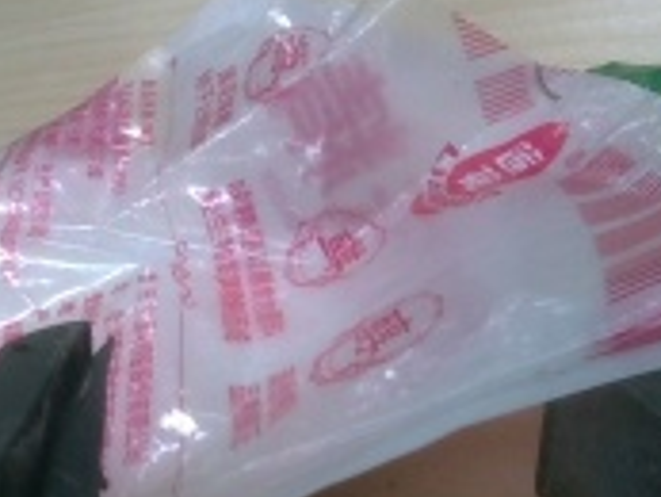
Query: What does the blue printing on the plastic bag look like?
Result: The printing is pinkish red, not blue.
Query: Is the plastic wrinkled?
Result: Yes, it's creased.
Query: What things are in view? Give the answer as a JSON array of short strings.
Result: ["clear plastic bag with printing", "dark gripper fingers", "pale wood-look surface", "green object at the right edge"]
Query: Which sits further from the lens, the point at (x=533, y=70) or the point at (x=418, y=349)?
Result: The point at (x=533, y=70)
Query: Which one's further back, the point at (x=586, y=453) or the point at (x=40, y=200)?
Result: The point at (x=40, y=200)
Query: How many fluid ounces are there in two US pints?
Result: 32 US fluid ounces
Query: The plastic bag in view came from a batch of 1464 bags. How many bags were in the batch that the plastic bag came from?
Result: The batch had 1464 bags.
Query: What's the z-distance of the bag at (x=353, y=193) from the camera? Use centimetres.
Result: 15 cm
